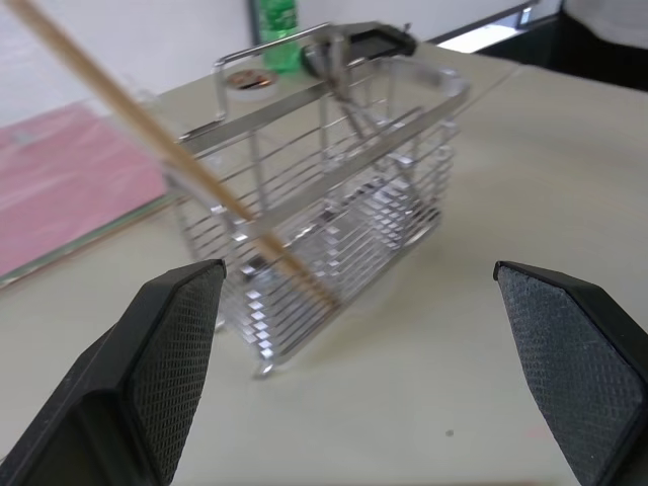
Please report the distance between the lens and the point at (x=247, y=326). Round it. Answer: ~0.26 m
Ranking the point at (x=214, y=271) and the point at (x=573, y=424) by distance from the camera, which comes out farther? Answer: the point at (x=214, y=271)
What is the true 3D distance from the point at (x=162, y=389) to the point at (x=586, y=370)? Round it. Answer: ~0.07 m
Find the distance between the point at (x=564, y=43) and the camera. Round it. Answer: ~0.84 m
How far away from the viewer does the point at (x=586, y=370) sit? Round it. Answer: ~0.07 m
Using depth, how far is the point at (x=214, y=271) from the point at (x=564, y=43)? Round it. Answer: ~1.02 m
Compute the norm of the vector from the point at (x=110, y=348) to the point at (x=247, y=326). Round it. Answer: ~0.20 m
